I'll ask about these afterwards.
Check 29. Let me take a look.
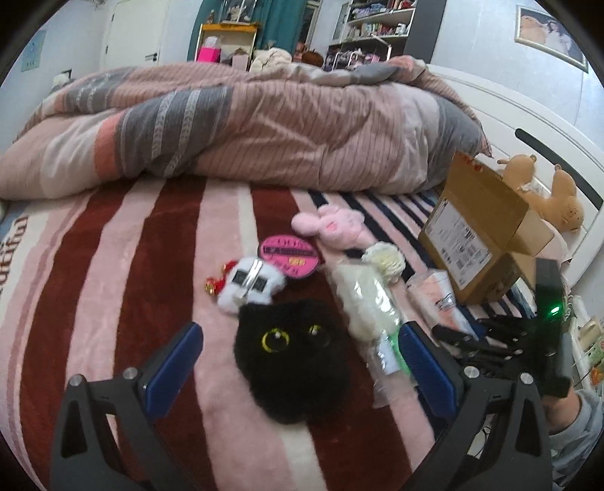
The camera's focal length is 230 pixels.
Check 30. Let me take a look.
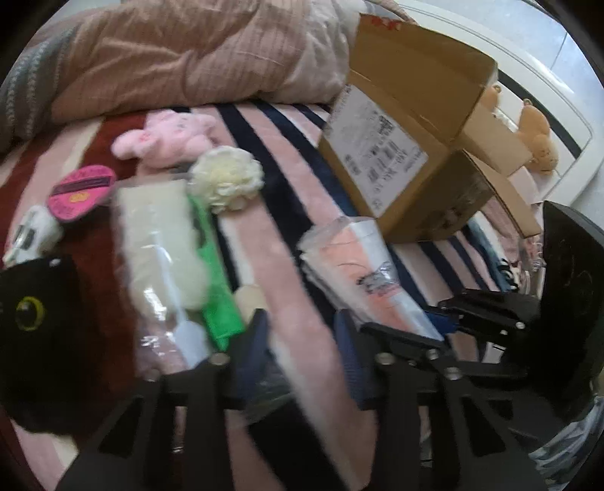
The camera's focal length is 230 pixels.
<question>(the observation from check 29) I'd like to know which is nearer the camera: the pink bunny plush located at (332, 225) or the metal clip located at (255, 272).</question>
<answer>Pretty sure it's the metal clip.</answer>
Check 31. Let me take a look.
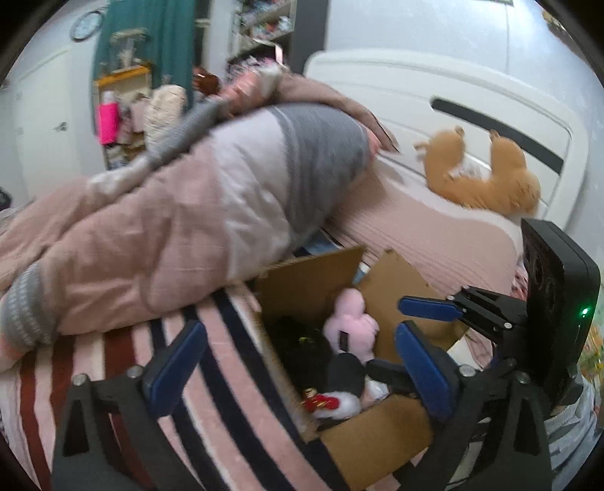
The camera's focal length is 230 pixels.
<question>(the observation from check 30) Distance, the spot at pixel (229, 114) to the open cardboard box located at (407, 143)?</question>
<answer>Somewhere around 24.6 cm.</answer>
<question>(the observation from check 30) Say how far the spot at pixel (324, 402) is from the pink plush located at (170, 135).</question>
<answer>Estimated: 22.7 cm.</answer>
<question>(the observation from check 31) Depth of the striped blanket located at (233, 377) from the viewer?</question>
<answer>About 29.4 cm.</answer>
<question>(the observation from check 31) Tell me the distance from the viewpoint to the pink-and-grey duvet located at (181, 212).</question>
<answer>Close to 32.3 cm.</answer>
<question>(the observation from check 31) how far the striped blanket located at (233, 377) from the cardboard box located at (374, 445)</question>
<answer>I get 22.1 cm.</answer>
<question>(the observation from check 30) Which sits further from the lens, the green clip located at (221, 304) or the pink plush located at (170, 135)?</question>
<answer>It would be the pink plush.</answer>
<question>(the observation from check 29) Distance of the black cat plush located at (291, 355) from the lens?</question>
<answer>It's 14.0 cm away.</answer>
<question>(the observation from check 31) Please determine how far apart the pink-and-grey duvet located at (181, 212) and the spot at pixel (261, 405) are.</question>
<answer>Straight line: 30.9 cm.</answer>
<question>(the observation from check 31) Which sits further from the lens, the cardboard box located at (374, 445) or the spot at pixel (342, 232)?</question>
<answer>The spot at pixel (342, 232) sits farther back.</answer>
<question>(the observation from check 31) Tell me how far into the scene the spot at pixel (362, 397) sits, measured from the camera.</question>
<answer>Roughly 26.4 cm from the viewpoint.</answer>
